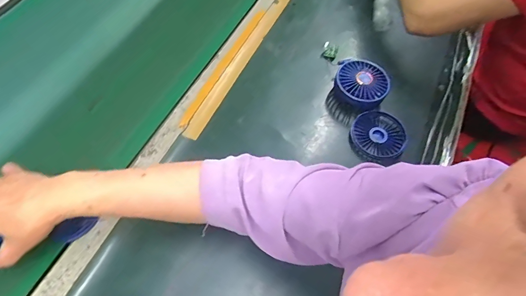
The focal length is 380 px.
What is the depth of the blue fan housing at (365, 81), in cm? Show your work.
Opposite edges: (333, 84), (390, 84)
Physical size: about 9.7 cm
Apparent size = 390 - 333 = 57 px
Depth = focal length * physical size / apparent size = 380 * 9.7 / 57 = 64.7 cm
